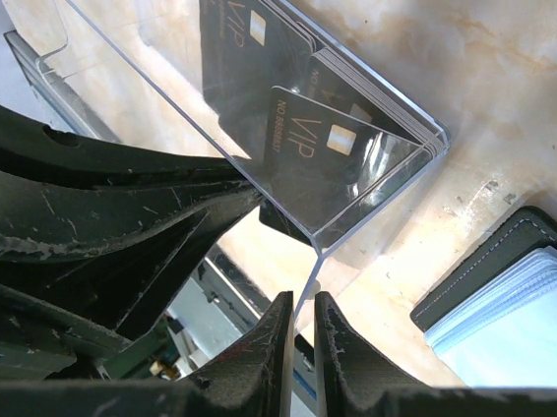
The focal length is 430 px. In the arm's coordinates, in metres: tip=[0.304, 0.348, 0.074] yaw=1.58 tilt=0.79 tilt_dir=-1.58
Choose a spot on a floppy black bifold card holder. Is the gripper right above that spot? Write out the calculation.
Floppy black bifold card holder: at (528, 231)
Where the gripper would land: (401, 218)
Offset right in the image ≈ 0.045 m
Offset up in the image ≈ 0.032 m (measured parallel to the ground, though from here the point appears below the landing spot)
Image right, in the arm's axes = (cos(yaw), sin(yaw)) = (cos(1.58), sin(1.58)) = (-0.009, 1.000)
Image up, in the arm's axes = (-sin(yaw), cos(yaw)) = (-1.000, -0.009)
Move = offset right · image right + offset up · image up = 0.045 · (-0.009, 1.000) + 0.032 · (-1.000, -0.009) = (-0.032, 0.045) m
Target = tip + move = (0.304, 0.348) + (-0.032, 0.045) = (0.272, 0.393) m
Length of the move = √((-0.032)² + 0.045²) = 0.055 m
Lined up (within 0.02 m)? 0.055 ≥ 0.02, so no
